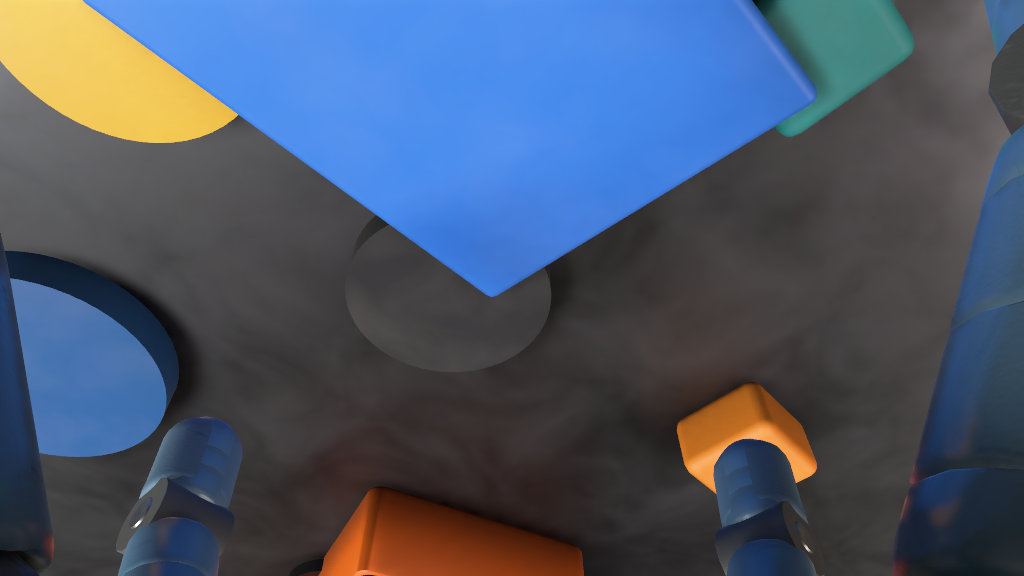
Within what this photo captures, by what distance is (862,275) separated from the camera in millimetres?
343

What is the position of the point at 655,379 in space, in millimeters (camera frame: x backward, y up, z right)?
(-383, -46, 72)

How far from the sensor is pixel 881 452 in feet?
1.376

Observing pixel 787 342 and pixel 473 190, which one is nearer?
pixel 473 190

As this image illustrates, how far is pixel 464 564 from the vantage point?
42.0cm

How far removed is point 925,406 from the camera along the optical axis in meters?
0.397

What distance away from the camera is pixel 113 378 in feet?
1.166

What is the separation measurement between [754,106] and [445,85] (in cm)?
9.9

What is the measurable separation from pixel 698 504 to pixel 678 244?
189 mm

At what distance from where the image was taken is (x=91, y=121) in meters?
0.277

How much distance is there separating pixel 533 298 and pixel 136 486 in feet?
0.878

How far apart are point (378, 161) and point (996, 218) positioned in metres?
0.221

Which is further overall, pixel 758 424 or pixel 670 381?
pixel 670 381

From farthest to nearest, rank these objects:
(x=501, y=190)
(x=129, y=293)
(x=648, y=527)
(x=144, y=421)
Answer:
(x=648, y=527)
(x=144, y=421)
(x=129, y=293)
(x=501, y=190)

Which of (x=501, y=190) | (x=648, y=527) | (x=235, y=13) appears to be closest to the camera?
(x=235, y=13)

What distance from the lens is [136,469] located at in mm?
425

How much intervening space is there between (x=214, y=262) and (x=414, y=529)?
184 mm

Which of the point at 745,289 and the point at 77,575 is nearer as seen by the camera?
the point at 745,289

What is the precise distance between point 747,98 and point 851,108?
74 mm

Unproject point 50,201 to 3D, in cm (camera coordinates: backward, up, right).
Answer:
(-31.7, 3.6, -19.0)

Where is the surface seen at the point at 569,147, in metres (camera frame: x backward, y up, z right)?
(-0.260, 0.048, 0.020)

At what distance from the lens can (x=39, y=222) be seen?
0.323m

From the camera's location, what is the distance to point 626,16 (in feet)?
0.738
